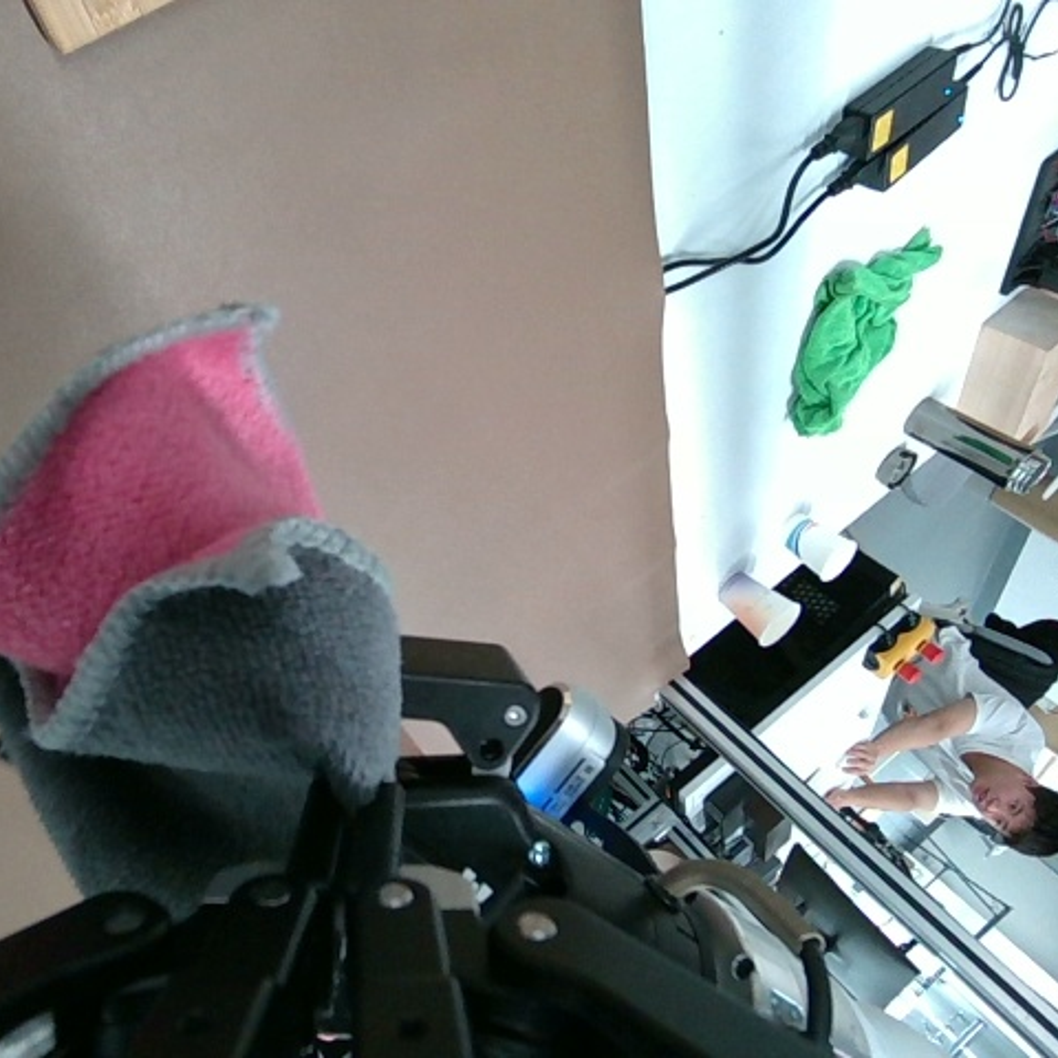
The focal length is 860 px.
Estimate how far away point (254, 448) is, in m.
0.157
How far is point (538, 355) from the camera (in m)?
0.687
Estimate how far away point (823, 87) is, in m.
0.696
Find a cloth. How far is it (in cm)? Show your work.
Pixel: (173, 638)
Edges: (49, 404), (301, 795)
Apparent span = √((301 - 49)² + (795 - 404)²) = 465 px
True span ≈ 8.1 cm
Distance from the camera = focal length × true span / apparent span = 860 × 8.1 / 465 = 15.0 cm
